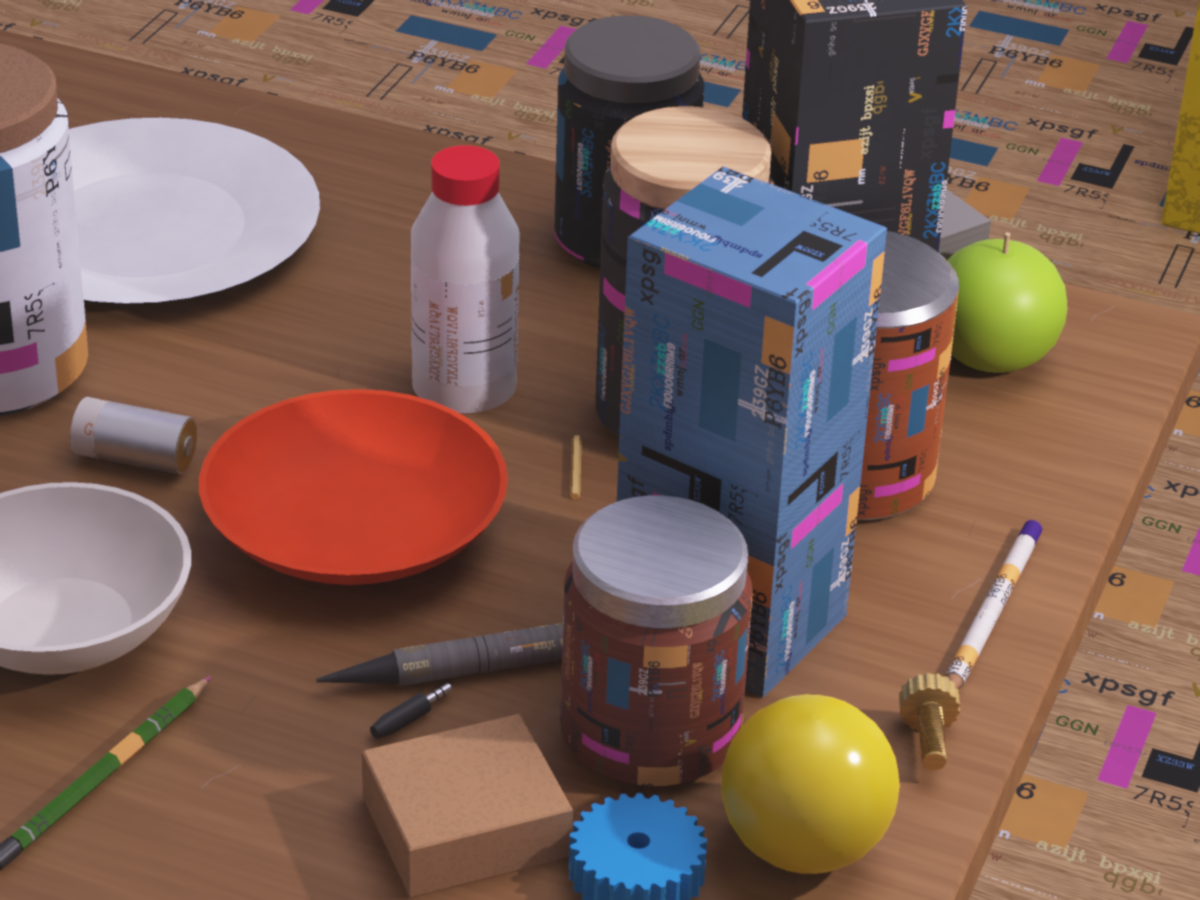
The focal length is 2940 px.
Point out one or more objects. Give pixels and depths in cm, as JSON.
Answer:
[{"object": "bowl", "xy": [353, 485], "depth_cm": 129.4}, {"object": "jar", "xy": [655, 640], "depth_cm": 110.0}]

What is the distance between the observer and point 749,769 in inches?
42.62

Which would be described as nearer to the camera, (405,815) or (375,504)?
(405,815)

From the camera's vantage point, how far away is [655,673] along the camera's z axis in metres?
1.107

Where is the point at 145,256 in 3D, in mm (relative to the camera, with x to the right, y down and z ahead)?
(-222, -95, 1437)

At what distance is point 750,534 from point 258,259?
1.226ft

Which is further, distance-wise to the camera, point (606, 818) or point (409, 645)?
point (409, 645)

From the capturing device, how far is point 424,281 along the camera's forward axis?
1313 mm

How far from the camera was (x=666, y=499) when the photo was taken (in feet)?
3.740

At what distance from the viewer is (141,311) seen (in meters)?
1.406

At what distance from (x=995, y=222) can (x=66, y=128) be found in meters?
2.117

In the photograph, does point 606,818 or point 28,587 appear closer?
point 606,818

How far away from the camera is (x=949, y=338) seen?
125.4 centimetres

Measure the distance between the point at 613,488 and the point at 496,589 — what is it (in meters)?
0.088

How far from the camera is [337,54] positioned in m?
3.555

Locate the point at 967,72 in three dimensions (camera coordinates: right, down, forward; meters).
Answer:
(0.446, -0.458, 3.567)

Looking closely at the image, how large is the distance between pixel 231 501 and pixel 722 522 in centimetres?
24.7

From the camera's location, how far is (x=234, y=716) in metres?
1.175
